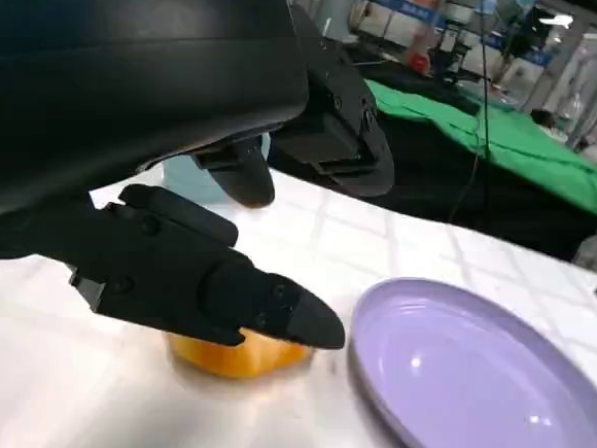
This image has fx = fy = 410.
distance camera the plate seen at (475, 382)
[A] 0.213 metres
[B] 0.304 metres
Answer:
B
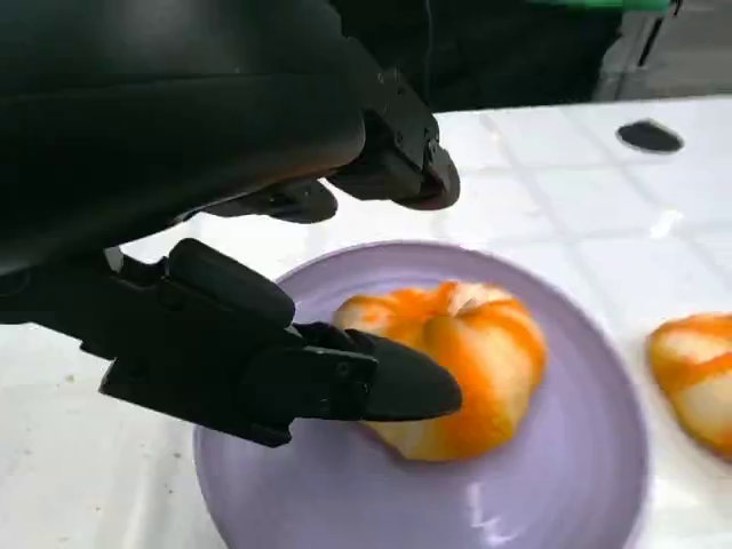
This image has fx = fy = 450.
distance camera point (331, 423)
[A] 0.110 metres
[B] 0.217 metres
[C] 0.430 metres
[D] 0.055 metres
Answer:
B
